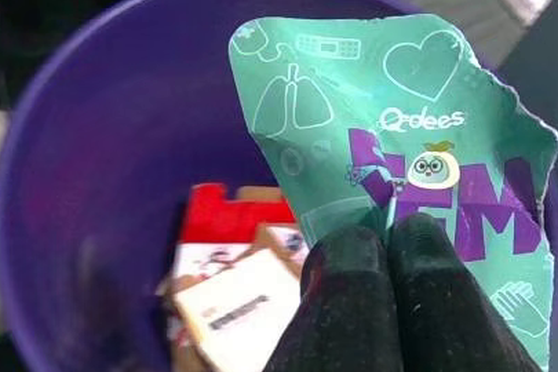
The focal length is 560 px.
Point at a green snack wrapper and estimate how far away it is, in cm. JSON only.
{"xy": [378, 121], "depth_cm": 12.9}
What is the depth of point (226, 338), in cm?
42.2
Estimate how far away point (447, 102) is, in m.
0.131
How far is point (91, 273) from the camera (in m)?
0.352
